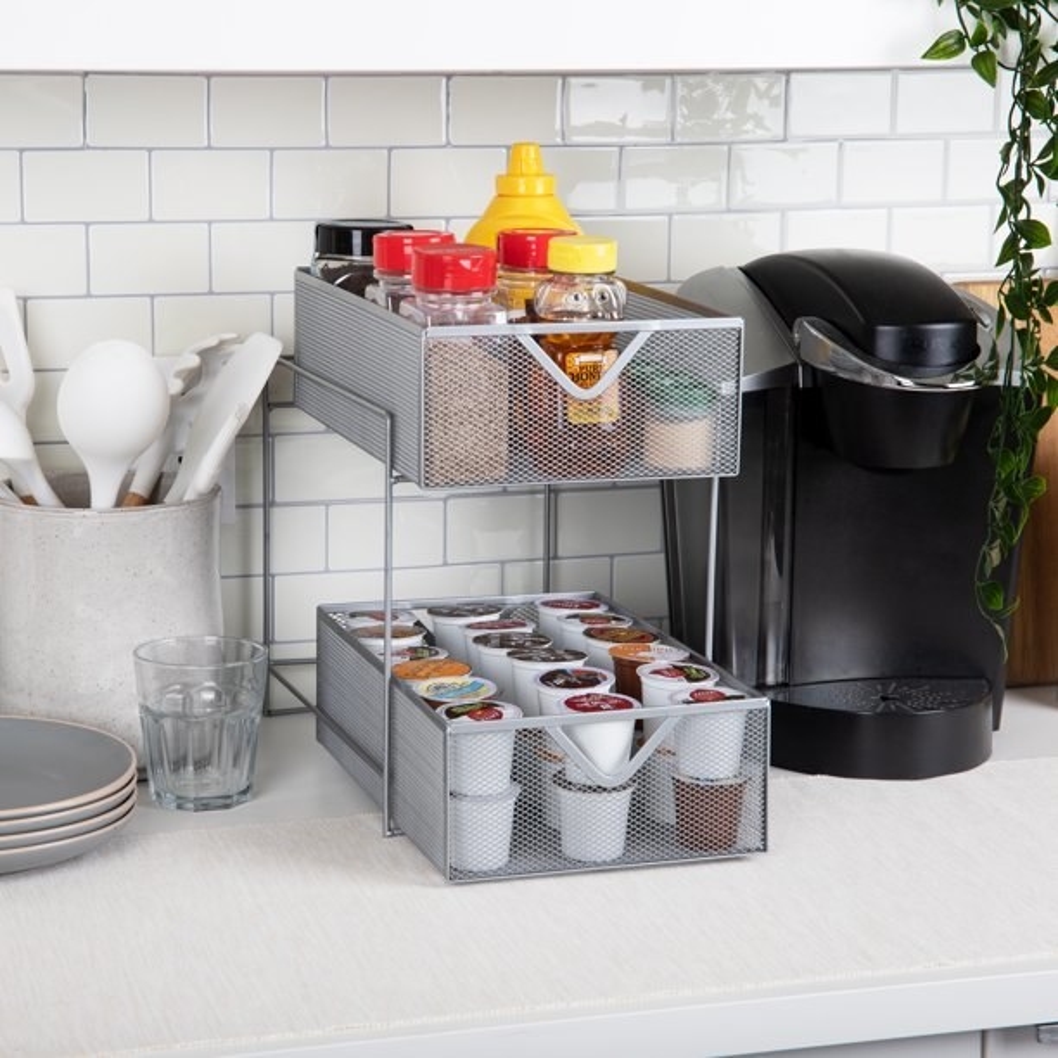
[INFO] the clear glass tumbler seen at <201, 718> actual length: 11 cm
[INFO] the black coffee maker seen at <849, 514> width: 21 cm
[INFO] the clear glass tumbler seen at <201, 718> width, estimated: 8 cm
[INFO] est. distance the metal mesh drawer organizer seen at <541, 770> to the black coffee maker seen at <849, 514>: 31 cm
